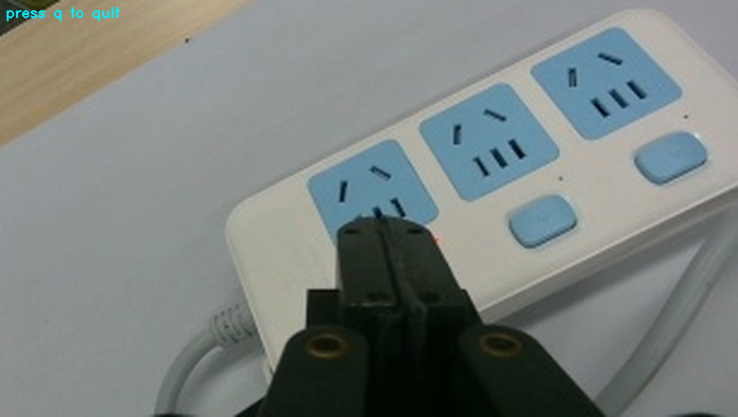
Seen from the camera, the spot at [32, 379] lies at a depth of 197 mm.
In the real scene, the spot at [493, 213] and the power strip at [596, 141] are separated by 39 mm, point to point.
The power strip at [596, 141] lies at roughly 164 mm from the camera.
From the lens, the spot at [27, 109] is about 272 mm away.
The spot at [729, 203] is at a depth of 160 mm.
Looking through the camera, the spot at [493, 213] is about 161 mm away.
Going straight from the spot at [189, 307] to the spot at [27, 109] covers 164 mm.
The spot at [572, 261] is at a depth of 152 mm.
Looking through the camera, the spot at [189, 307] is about 199 mm away.
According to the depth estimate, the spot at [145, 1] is 287 mm from the camera.
